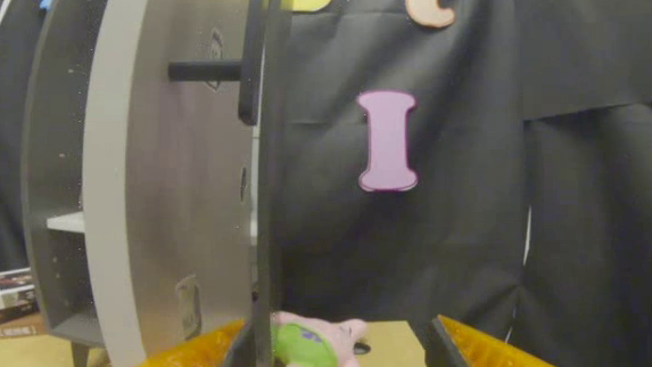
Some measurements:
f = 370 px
Tell me whether the surface at 330,285 is closer to the camera than the surface at 630,204. Reply YES or NO.

NO.

Depth estimate for the surface at 427,269, please. Use a full sentence.

Measured from the camera, the surface at 427,269 is 975 millimetres away.

Could you check which is nearer to the camera, the surface at 296,341 or the surface at 429,138? Use a full sentence.

Looking at the surface at 296,341 and the surface at 429,138, the camera sits closer to the surface at 296,341.

